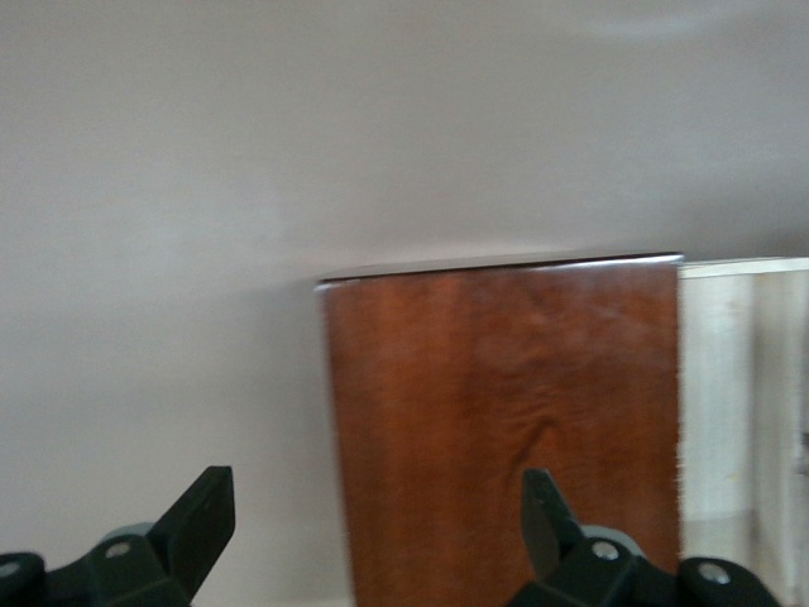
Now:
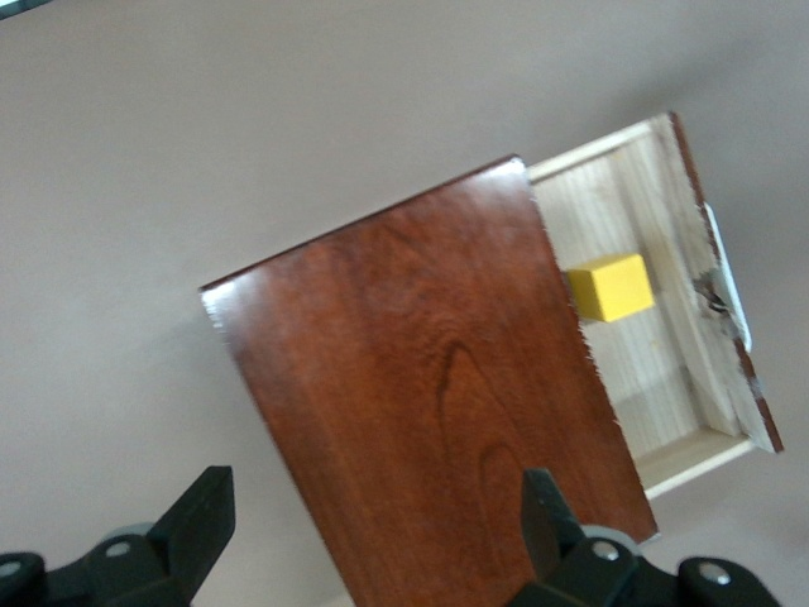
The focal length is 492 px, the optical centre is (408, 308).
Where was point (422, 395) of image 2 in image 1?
[497, 459]
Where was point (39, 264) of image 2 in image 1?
[153, 188]
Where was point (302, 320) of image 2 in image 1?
[407, 346]
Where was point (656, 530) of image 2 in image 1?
out of view
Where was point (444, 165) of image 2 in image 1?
[570, 220]
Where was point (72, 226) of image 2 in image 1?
[195, 163]
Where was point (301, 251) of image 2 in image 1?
[430, 278]
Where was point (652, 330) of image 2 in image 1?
[735, 464]
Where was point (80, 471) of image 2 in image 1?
[123, 393]
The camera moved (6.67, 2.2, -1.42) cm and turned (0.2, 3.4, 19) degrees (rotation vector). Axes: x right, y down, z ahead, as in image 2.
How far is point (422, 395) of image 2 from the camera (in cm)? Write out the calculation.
Match in image 1: (497, 459)
Lens distortion: small
Without the rotation = (497, 459) rotated by (-0.2, -3.4, -19) degrees = (512, 427)
Disparity in x = 512 - 422 = 90 px
Pixels from centre = 512 - 408 = 104 px
Depth = (focal length * move right - pixels from centre * move ahead) / disparity = (492 * 6.67 - 104 * (-1.42)) / 90 = (3281.64 - (-147.68)) / 90 = 3429.32 / 90 = 38.1 cm
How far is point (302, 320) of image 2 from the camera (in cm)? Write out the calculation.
Match in image 1: (407, 346)
Lens distortion: small
Without the rotation = (407, 346) rotated by (-0.2, -3.4, -19) degrees = (391, 351)
Disparity in x = 391 - 302 = 89 px
Pixels from centre = 391 - 408 = -17 px
Depth = (focal length * move right - pixels from centre * move ahead) / disparity = (492 * 6.67 - (-17) * (-1.42)) / 89 = (3281.64 - 24.14) / 89 = 3257.5 / 89 = 36.6 cm
